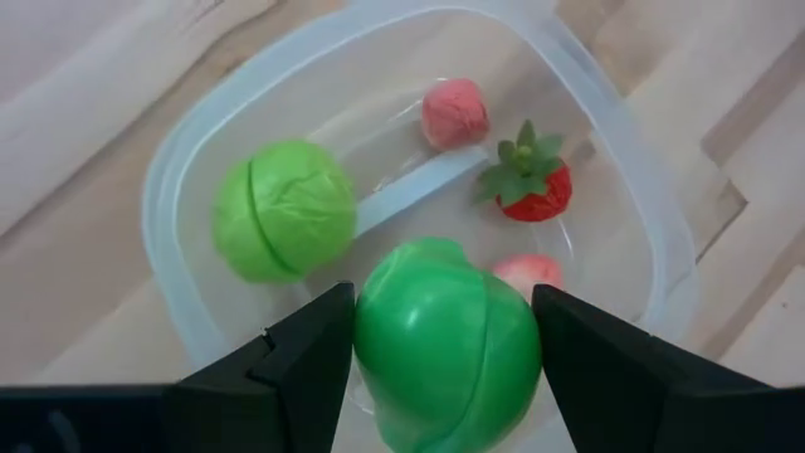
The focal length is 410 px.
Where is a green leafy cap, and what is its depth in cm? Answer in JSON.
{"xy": [512, 180], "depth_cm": 16.4}
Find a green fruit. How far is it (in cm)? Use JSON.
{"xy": [445, 325], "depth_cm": 8.3}
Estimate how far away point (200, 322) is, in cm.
16.6
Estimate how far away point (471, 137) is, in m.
0.173
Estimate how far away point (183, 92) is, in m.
0.169
